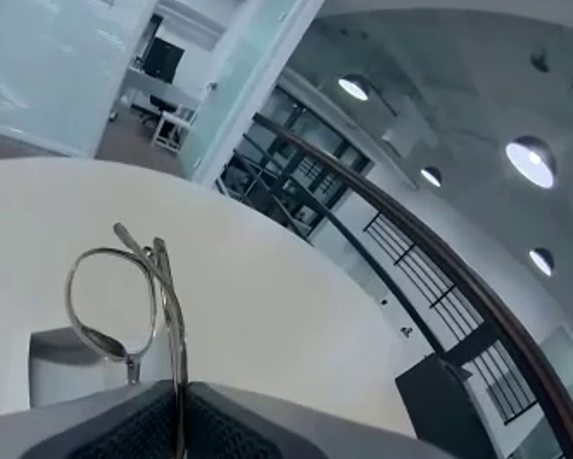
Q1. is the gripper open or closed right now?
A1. closed on the glasses

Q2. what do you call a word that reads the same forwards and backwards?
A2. it's called a palindrome.

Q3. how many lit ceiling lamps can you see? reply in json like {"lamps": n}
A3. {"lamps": 4}

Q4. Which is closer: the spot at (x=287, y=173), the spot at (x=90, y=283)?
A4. The spot at (x=90, y=283) is nearer the lens.

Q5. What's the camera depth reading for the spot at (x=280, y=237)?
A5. The spot at (x=280, y=237) sits about 0.58 meters away.

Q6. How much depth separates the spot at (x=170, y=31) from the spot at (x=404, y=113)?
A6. Depth difference is 1.30 meters.

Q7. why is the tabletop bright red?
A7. it isn't red, the tabletop is a pale cream colour.

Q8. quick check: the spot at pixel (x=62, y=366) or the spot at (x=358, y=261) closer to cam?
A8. The spot at pixel (x=62, y=366) is closer to the camera.

